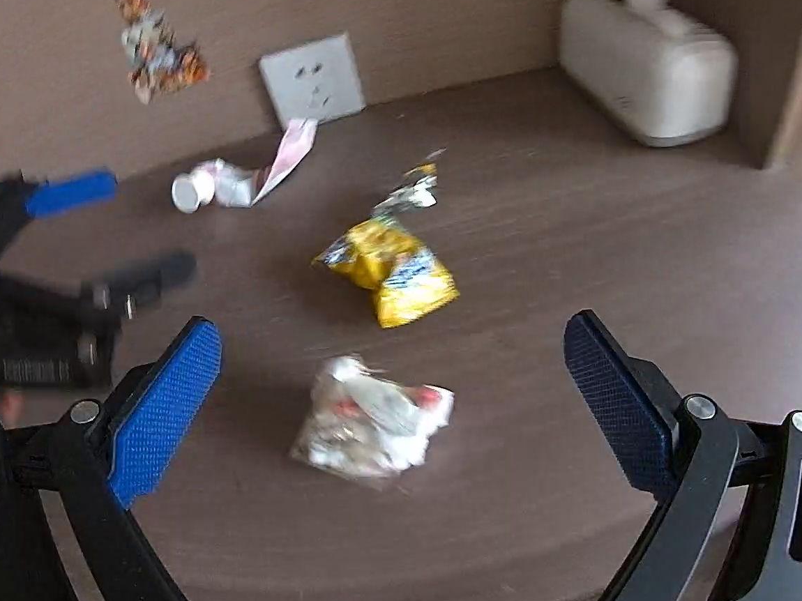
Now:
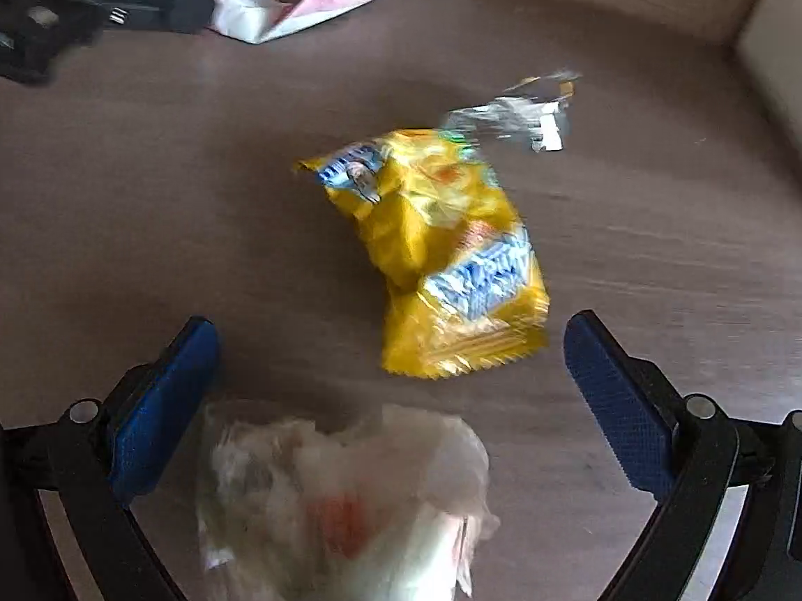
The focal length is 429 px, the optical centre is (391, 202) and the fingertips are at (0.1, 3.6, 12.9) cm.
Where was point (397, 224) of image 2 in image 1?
[366, 267]
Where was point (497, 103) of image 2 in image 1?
[394, 194]
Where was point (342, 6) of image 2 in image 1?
[293, 163]
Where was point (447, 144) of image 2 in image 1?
[378, 224]
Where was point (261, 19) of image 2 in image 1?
[248, 187]
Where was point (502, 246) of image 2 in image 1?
[415, 259]
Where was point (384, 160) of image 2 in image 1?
[350, 243]
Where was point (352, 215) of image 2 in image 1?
[346, 272]
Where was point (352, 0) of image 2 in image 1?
[298, 157]
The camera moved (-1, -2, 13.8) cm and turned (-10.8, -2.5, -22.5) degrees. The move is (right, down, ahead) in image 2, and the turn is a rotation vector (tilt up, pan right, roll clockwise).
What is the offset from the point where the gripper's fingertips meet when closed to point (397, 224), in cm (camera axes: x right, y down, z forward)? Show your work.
Match in image 1: (366, 267)
Lens distortion: small
Without the rotation = (366, 267) rotated by (10.8, 2.5, 22.5) degrees = (377, 177)
Disparity in y = 177 - 224 = -47 px
Pixels from centre = 177 - 202 = -25 px
Depth = (focal length × move down - pixels from centre × move ahead) / disparity = (429 × (-2) - (-25) × 13.8) / (-47) = (-858 - (-345)) / (-47) = -513 / (-47) = 10.9 cm
Right of the camera = (x - centre x) × depth / focal length = (397 - 391) × 10.9 / 429 = 0.2 cm
Down from the camera = (y - centre y) × depth / focal length = (224 - 202) × 10.9 / 429 = 0.6 cm
From the fingertips = (right, down, depth) - fingertips = (0.2, 0.6, 10.9) - (0.1, 3.6, 12.9) = (0.1, -3.0, -2.0) cm
Between the fingers? no
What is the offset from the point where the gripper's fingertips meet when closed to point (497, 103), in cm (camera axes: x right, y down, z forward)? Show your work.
Match in image 1: (394, 194)
Lens distortion: small
Without the rotation = (394, 194) rotated by (10.8, 2.5, 22.5) degrees = (431, 119)
Disparity in x = 431 - 497 = -66 px
Pixels from centre = 431 - 391 = 40 px
Depth = (focal length × move right - pixels from centre × move ahead) / disparity = (429 × (-1) - 40 × 13.8) / (-66) = (-429 - 552) / (-66) = -981 / (-66) = 14.9 cm
Right of the camera ≈ 3.8 cm
Down from the camera ≈ -3.6 cm
From the fingertips = (right, down, depth) - fingertips = (3.8, -3.6, 14.9) - (0.1, 3.6, 12.9) = (3.7, -7.2, 2.0) cm
Between the fingers? no
